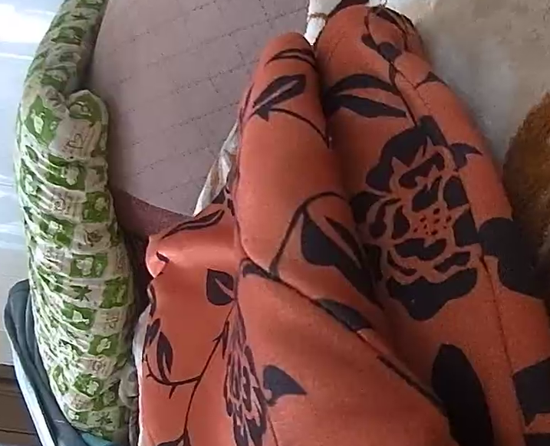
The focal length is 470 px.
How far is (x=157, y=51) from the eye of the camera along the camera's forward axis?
423mm

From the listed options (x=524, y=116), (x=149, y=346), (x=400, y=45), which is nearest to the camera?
(x=524, y=116)

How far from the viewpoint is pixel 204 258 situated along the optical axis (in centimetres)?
25.9

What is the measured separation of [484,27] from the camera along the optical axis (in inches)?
6.24

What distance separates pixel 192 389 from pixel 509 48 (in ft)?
0.675

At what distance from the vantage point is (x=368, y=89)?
0.149 m

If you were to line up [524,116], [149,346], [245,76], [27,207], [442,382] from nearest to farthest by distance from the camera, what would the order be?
[442,382] < [524,116] < [149,346] < [245,76] < [27,207]

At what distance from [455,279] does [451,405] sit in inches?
1.13

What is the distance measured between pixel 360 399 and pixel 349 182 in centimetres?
7.1

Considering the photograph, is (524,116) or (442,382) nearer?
(442,382)

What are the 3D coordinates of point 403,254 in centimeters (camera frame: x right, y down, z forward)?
(3.2, 0.8, 11.4)

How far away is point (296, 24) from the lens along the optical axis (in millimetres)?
378

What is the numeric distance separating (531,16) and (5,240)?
1149mm

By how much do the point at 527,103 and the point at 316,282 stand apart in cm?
9.3

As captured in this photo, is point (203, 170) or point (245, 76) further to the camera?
point (203, 170)

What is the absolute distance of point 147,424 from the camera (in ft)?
0.770

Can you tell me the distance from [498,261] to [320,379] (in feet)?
0.153

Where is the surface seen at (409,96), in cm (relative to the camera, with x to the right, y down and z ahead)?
(3.9, -4.0, 13.8)

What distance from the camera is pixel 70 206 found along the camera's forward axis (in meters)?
0.475

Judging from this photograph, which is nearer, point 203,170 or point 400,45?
point 400,45

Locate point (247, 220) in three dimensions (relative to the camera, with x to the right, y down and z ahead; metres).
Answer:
(-0.008, -0.001, 0.130)

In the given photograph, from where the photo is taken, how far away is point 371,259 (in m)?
0.120

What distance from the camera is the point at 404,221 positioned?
0.119m
